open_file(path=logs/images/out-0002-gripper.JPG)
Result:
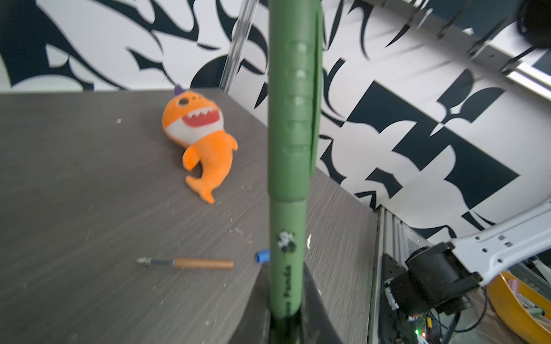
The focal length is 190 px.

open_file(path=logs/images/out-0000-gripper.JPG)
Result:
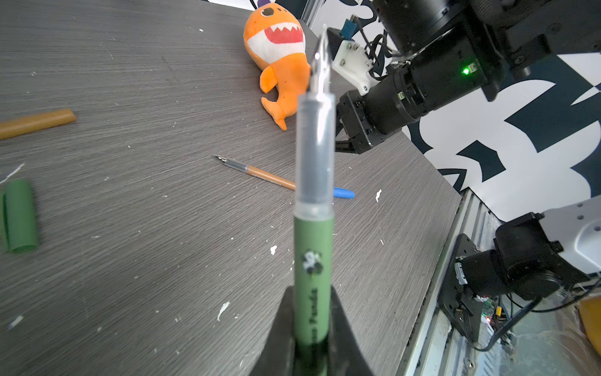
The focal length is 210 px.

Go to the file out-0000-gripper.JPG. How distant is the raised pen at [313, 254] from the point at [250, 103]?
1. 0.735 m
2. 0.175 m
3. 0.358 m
3
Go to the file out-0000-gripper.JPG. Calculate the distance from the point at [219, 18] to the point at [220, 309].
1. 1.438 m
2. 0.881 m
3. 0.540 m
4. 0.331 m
3
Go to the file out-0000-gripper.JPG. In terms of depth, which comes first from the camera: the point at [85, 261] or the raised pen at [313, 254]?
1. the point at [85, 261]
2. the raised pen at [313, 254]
2
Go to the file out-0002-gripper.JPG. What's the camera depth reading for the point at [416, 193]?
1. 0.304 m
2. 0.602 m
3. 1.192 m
2
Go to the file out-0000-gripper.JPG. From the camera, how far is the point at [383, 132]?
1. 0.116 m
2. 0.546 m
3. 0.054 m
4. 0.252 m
4
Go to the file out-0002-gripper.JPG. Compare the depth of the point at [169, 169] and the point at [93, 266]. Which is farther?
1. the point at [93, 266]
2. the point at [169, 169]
2
